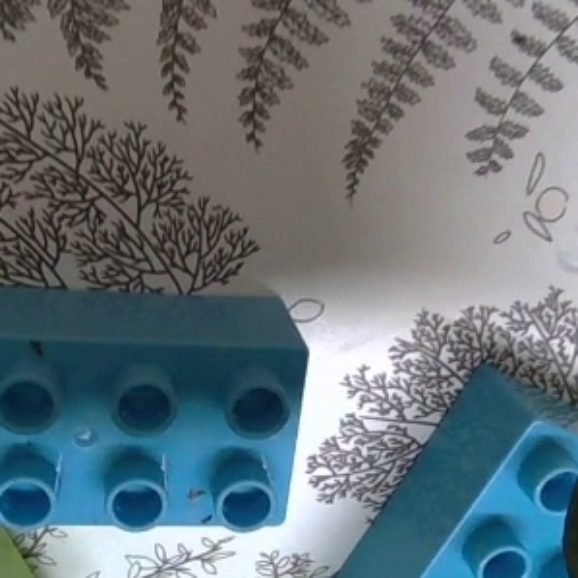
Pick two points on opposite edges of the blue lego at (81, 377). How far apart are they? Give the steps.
Real size: about 3.5 cm
Endpoints: (80, 524), (82, 292)
Size in the image = sqrt((82 - 80)^2 + (524 - 292)^2) = 232 px
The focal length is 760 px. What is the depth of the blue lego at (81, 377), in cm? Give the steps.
Distance = focal length * real size / size in the image = 760 * 3.5 / 232 = 11.5 cm
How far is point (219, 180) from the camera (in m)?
0.120
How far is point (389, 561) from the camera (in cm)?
13.4
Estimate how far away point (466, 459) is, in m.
0.128
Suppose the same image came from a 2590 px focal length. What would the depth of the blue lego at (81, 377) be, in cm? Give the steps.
Distance = focal length * real size / size in the image = 2590 * 3.5 / 232 = 39.1 cm
